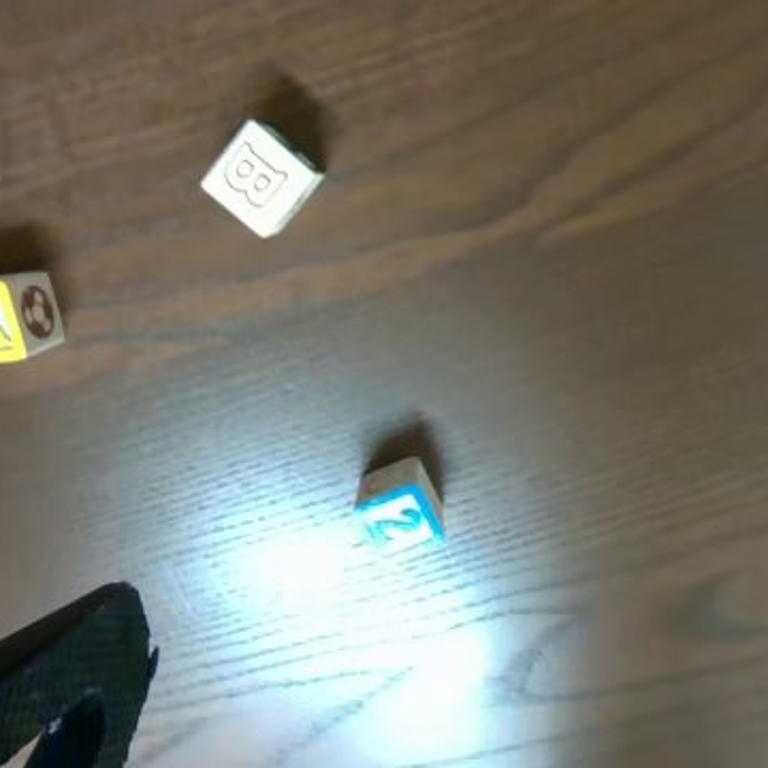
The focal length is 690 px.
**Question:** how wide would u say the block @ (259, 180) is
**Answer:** The block @ (259, 180) is approximately 32 mm in width.

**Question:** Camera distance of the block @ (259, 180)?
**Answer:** Looking through the camera, the block @ (259, 180) is about 248 mm away.

